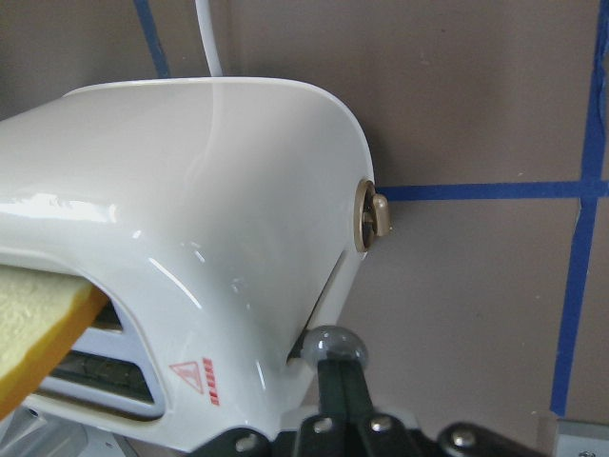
### What's the depth of point 576,276 in this frame? Round it.
It's about 10in away.

### Tell me which of point 103,312 and the beige knob near 368,217 is more distant from the lens.
That's the beige knob near 368,217.

### Point 549,294 nearer to the lens than point 423,26? Write 1 for yes and 0 for no.
0

### Camera distance of point 329,211? Round it.
8in from the camera.

### Measured from the camera, is point 345,432 farther than point 467,32? Write 1 for yes and 0 for no.
0

### Give an estimate of the distance between point 467,32 and the beige knob near 368,217. Round it.
It's about 4in.

